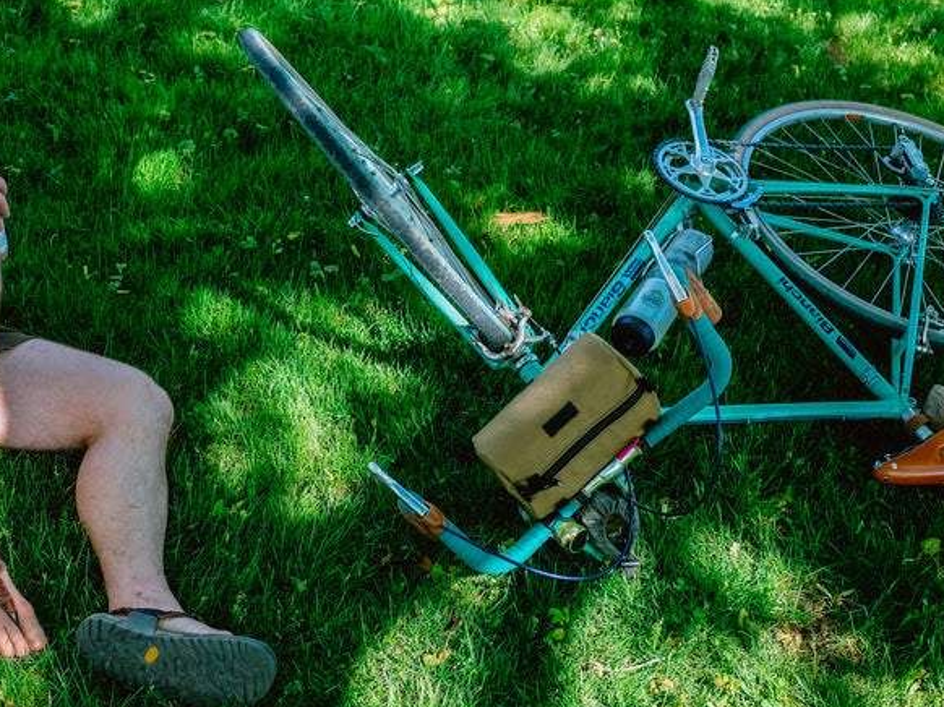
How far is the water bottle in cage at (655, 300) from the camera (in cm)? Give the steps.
Opposite edges: (702, 232), (622, 352)
True size ≈ 38.3 cm
Size in pixels = √((702 - 622)² + (352 - 232)²) = 144 px
Focal length ≈ 1060 px
Distance from the camera = focal length × true size / size in pixels = 1060 × 38.3 / 144 = 281.9 cm
